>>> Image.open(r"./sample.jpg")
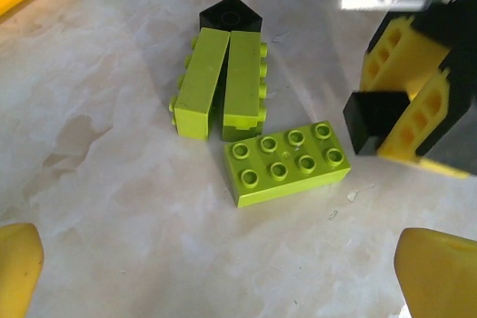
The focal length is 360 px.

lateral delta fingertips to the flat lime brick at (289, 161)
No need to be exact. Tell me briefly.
39 millimetres right or so.
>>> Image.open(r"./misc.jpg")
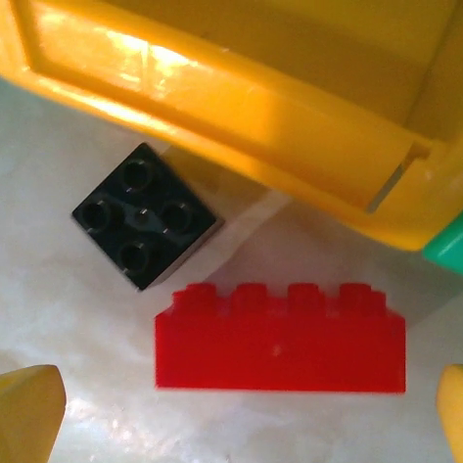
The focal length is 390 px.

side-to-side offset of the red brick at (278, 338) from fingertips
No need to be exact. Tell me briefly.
7 millimetres right.
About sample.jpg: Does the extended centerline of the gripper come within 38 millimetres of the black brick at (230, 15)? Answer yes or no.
yes
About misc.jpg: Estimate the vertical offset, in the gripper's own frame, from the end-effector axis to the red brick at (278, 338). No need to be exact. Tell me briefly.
Target offset 8 millimetres up.
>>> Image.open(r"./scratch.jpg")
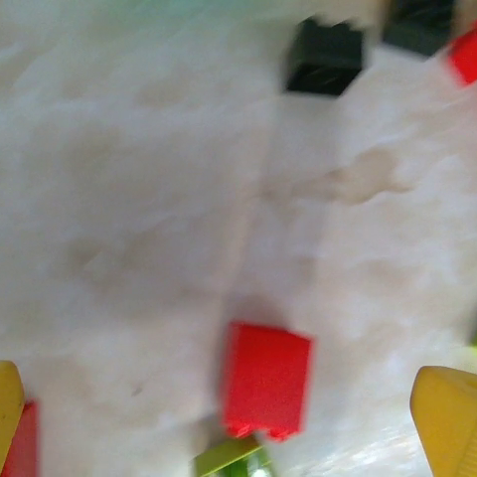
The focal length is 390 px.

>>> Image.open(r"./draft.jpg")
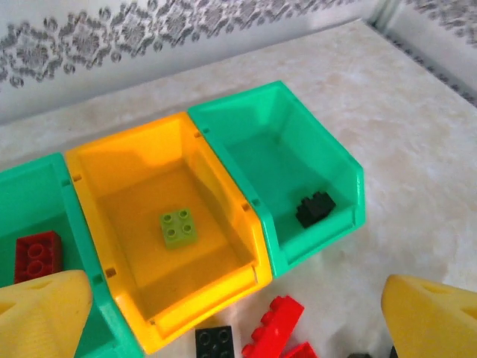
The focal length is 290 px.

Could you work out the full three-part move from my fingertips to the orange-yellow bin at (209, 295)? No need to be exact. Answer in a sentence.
It's 22 millimetres left, 118 millimetres down and 105 millimetres forward.
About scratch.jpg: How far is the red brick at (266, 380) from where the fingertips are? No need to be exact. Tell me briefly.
Something like 67 millimetres.
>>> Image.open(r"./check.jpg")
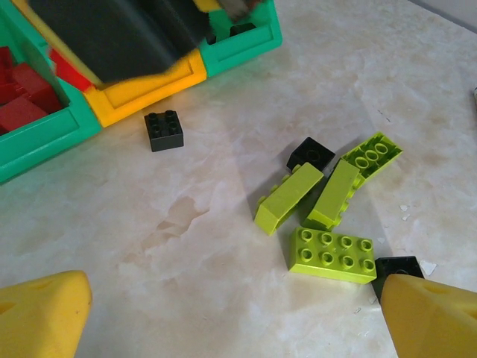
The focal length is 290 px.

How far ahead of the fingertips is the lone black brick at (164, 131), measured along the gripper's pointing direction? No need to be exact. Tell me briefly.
199 millimetres.
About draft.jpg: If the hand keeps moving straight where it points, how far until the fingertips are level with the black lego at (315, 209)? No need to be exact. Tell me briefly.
Estimated 195 millimetres.
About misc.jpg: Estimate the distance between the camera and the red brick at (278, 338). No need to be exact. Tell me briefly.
Estimated at 97 millimetres.
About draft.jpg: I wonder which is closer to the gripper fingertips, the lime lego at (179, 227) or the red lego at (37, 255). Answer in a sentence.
It's the lime lego.
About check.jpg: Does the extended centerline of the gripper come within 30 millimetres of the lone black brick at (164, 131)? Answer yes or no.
no
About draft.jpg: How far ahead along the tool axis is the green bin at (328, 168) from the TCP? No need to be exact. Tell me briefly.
220 millimetres along the approach axis.
